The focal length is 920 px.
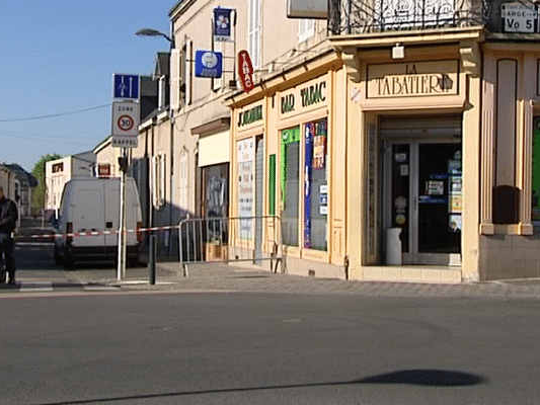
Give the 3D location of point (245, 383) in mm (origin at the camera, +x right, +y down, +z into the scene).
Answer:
(-199, 1479, 7499)

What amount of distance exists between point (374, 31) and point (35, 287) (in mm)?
7516

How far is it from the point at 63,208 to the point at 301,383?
720 inches

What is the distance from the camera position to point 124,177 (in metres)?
18.9

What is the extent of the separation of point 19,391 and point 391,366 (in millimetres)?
3231

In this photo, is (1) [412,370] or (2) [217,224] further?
(2) [217,224]

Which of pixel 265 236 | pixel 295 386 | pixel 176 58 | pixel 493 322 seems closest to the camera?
pixel 295 386

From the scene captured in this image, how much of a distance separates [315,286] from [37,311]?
18.5 feet

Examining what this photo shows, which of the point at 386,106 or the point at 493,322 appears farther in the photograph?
the point at 386,106

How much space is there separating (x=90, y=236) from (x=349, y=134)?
9.06 m

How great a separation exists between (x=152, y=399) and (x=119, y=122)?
1249 cm

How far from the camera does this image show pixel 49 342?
9.51 metres

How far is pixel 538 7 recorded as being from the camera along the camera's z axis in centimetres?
1584

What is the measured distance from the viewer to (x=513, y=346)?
9286 mm

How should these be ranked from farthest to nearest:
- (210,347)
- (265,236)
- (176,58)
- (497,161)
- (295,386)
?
1. (176,58)
2. (265,236)
3. (497,161)
4. (210,347)
5. (295,386)

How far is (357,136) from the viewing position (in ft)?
55.6

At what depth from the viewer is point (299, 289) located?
15770 millimetres

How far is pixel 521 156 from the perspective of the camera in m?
16.1

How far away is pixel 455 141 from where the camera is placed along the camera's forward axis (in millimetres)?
17029

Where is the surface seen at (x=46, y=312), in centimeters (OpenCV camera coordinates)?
(-293, 144, 1196)

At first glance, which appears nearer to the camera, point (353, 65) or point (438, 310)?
point (438, 310)

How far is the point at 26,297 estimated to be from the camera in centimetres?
1410

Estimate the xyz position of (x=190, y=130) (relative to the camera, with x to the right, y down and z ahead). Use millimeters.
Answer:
(-2529, -2318, 29324)
